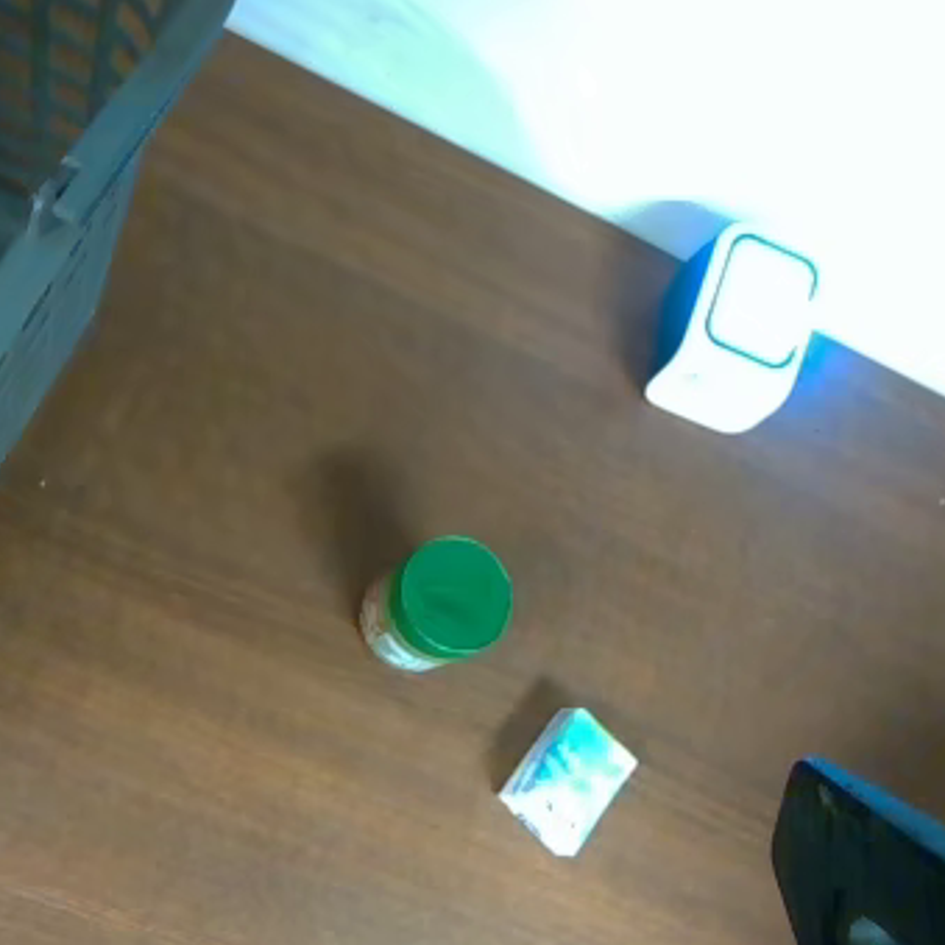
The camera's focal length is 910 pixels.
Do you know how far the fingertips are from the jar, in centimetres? The straight-line distance between the gripper tips and the jar is 40.9 centimetres.
